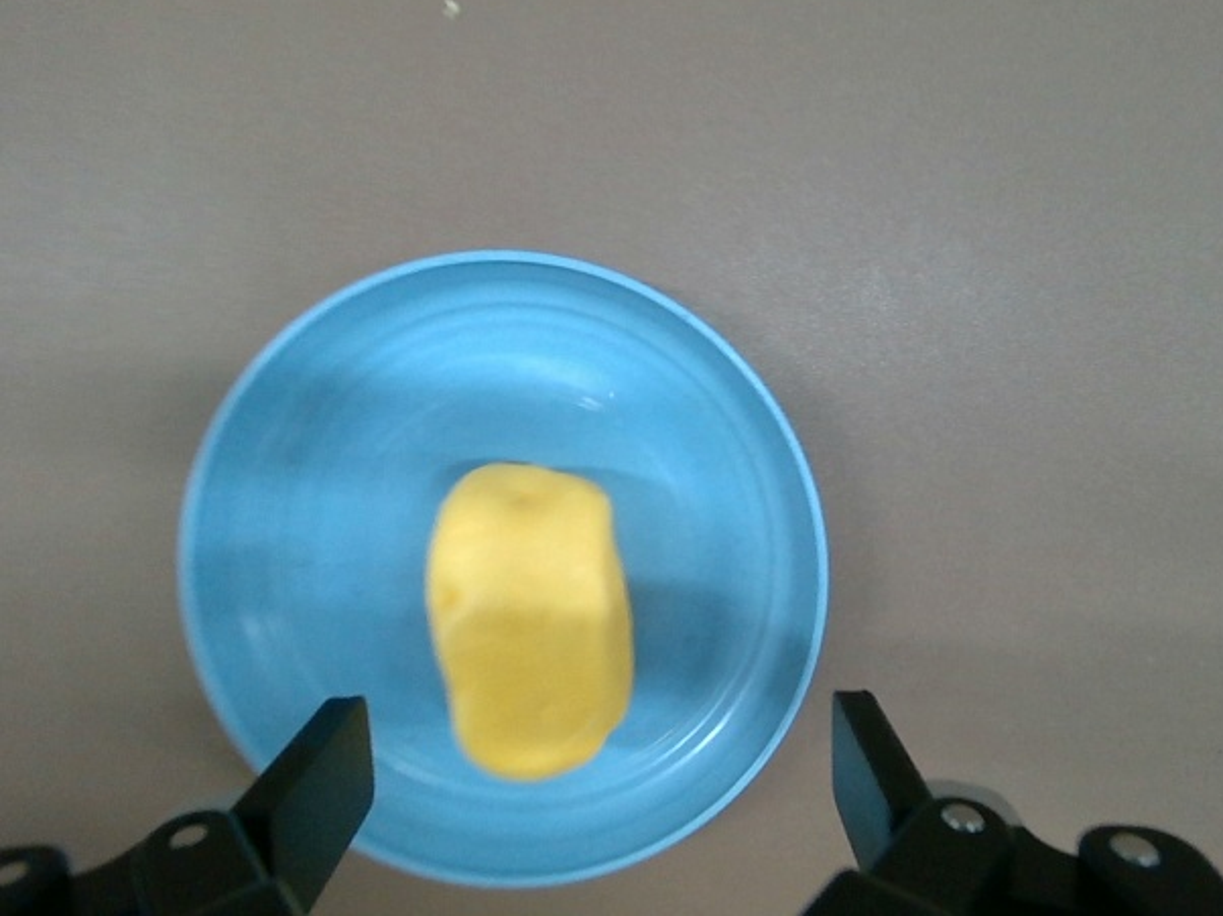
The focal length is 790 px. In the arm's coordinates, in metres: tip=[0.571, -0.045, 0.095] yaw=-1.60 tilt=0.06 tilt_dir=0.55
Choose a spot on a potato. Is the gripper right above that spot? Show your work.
Potato: at (529, 618)
Where the gripper would land: (622, 623)
Error right in the image: about -0.025 m
Error up in the image: about 0.005 m
Image right, in the arm's axes = (cos(yaw), sin(yaw)) = (cos(-1.60), sin(-1.60)) = (-0.029, -1.000)
Image up, in the arm's axes = (-sin(yaw), cos(yaw)) = (1.000, -0.029)
Move = error right * image right + error up * image up = -0.025 * (-0.029, -1.000) + 0.005 * (1.000, -0.029) = (0.006, 0.025) m
New position = tip + move = (0.571, -0.045) + (0.006, 0.025) = (0.577, -0.020) m
Length of the move = sqrt(0.006^2 + 0.025^2) = 0.026 m
Lined up (within 0.02 m)? 0.026 >= 0.02, so no
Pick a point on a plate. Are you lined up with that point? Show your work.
Plate: at (305, 551)
Where the gripper would land: (622, 623)
Error right in the image: about -0.107 m
Error up in the image: about 0.016 m
Image right, in the arm's axes = (cos(yaw), sin(yaw)) = (cos(-1.60), sin(-1.60)) = (-0.029, -1.000)
Image up, in the arm's axes = (-sin(yaw), cos(yaw)) = (1.000, -0.029)
Move = error right * image right + error up * image up = -0.107 * (-0.029, -1.000) + 0.016 * (1.000, -0.029) = (0.019, 0.107) m
New position = tip + move = (0.571, -0.045) + (0.019, 0.107) = (0.590, 0.062) m
Length of the move = sqrt(0.019^2 + 0.107^2) = 0.109 m
Lined up (within 0.02 m)? 0.109 >= 0.02, so no
